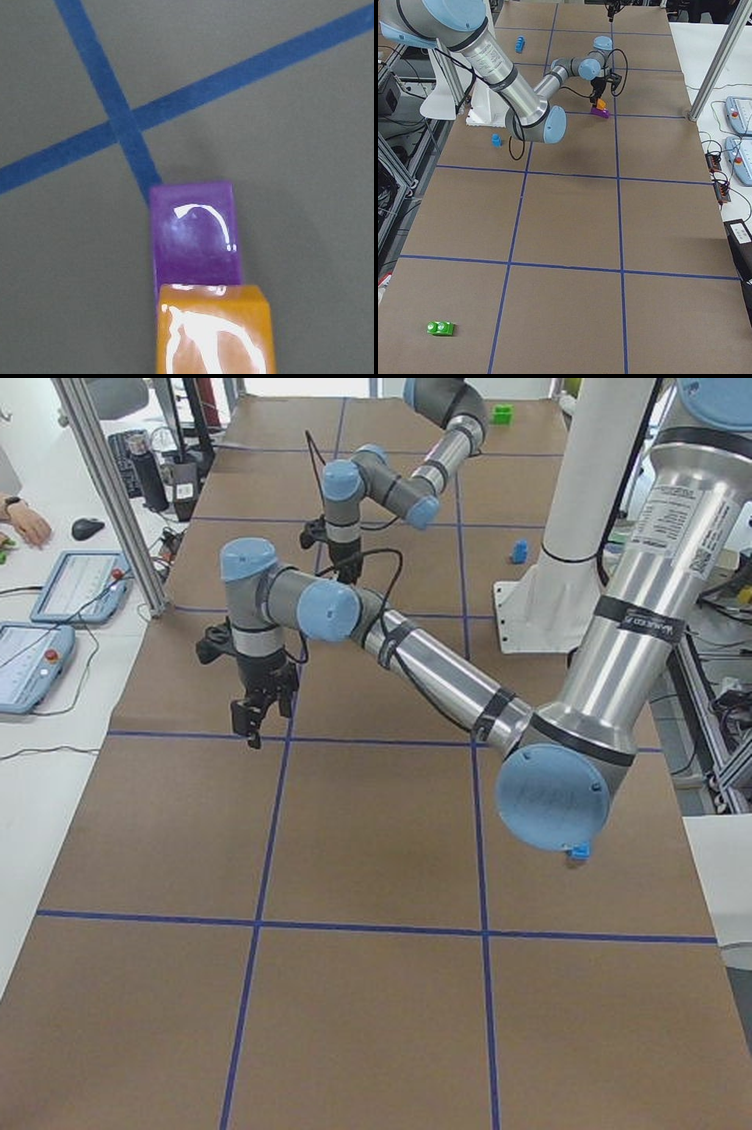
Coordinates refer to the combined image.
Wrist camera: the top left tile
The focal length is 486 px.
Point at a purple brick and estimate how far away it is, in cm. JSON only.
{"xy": [194, 230], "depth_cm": 17.7}
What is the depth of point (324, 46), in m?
0.200
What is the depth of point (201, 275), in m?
0.176
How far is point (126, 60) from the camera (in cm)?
20.2
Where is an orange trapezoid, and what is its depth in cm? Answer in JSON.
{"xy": [213, 355], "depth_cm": 13.6}
